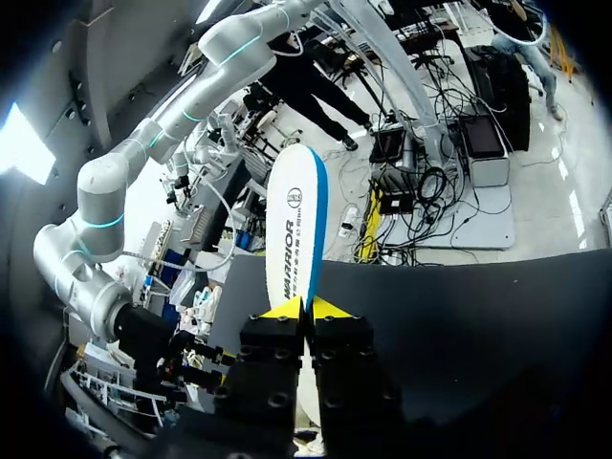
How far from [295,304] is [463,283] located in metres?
0.264

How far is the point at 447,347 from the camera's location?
193mm

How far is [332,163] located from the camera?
1.892 meters

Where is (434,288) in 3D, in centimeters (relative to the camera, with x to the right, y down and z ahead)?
(19.0, 9.5, 25.0)

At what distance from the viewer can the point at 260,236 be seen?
2063 mm

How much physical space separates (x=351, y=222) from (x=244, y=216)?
132.0 cm

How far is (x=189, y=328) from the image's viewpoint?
1102 millimetres

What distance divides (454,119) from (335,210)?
1.109 metres

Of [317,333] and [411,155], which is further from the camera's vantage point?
[411,155]

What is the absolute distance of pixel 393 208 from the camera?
109.9 cm

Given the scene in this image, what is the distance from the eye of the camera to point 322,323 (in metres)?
0.084

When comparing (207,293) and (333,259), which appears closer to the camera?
(207,293)

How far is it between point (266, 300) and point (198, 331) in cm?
97.1

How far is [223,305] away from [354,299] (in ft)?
1.645

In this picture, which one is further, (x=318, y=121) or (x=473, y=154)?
(x=318, y=121)

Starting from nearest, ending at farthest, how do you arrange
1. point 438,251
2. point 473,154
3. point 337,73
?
point 473,154 → point 438,251 → point 337,73

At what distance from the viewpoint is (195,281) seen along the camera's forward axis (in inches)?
50.77

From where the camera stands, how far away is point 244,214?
2197 millimetres

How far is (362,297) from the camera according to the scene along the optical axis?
0.326 meters

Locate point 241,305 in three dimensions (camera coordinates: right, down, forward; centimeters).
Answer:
(-20.1, 24.3, 55.5)

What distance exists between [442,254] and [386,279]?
75.5cm

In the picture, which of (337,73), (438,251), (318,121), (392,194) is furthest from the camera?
(337,73)

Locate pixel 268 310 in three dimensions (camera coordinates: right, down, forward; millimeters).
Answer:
(-99, 212, 467)
